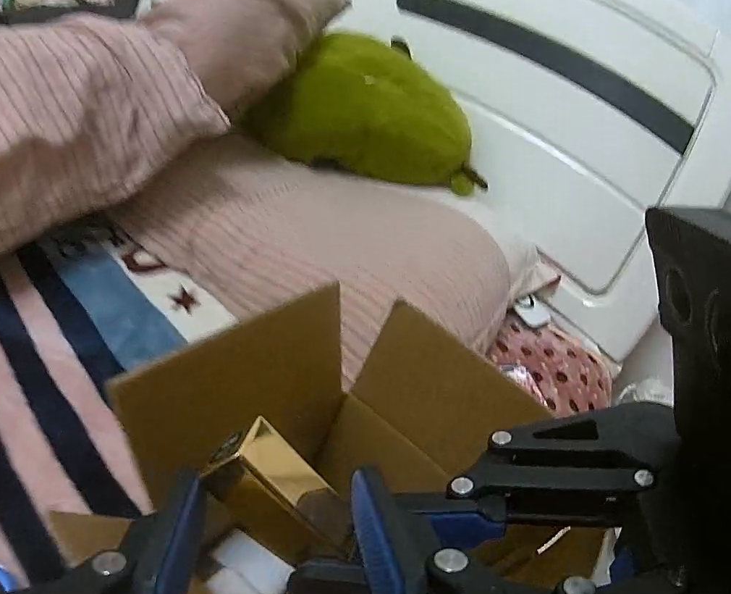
[request] How far into the scene is the spot at pixel x=251, y=329, counting from the camera? I need it in metres. Just the number.
[reply] 0.189
[request] How far into the scene is the spot at pixel x=423, y=261, counting from the camera? I need it in metres. Just the number.
[reply] 0.456
[request] How far into the scene is the spot at pixel x=98, y=497, counting from the camera? I need it in metres. Just the number.
[reply] 0.243
[request] How far into the scene is the spot at pixel x=318, y=383, counting from the camera? I need it in metres. Just the number.
[reply] 0.240
[request] How far into the scene is the spot at pixel x=199, y=301, counting from the camera? I need it in metres. Just the number.
[reply] 0.442
